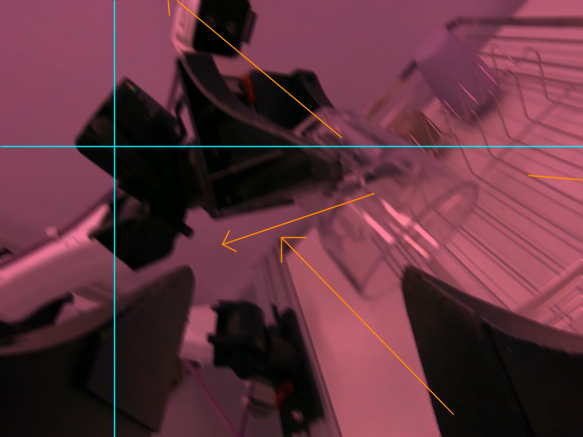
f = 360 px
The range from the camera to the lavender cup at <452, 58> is 47 centimetres.
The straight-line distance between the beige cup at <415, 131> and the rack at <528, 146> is 15 centimetres.
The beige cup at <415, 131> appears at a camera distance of 52 centimetres.
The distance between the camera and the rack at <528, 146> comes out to 44 centimetres.
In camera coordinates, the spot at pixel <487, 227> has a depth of 43 centimetres.
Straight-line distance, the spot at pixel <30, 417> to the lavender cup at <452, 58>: 54 centimetres.
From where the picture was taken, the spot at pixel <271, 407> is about 51 centimetres away.
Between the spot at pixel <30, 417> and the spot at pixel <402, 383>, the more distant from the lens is the spot at pixel <402, 383>.
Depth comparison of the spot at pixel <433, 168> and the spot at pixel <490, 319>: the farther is the spot at pixel <433, 168>.
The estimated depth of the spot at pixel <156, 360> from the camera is 11 centimetres.
